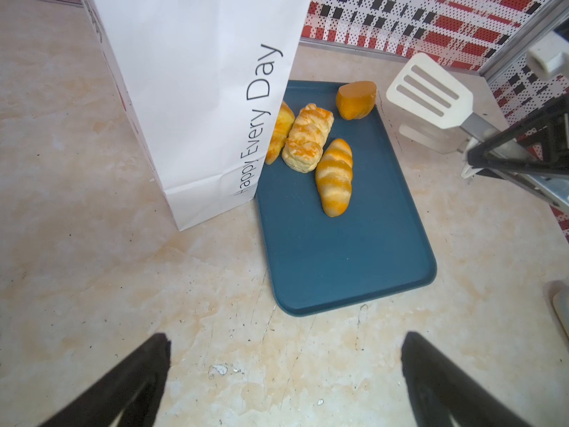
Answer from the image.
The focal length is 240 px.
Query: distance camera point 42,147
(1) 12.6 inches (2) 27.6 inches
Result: (1) 12.6 inches
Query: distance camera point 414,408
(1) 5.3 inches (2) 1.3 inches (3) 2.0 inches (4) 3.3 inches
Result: (4) 3.3 inches
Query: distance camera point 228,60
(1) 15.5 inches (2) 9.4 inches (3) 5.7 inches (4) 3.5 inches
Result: (3) 5.7 inches
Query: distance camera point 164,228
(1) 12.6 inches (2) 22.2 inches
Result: (1) 12.6 inches
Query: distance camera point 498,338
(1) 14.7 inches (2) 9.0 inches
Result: (1) 14.7 inches
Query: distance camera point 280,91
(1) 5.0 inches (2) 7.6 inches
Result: (2) 7.6 inches
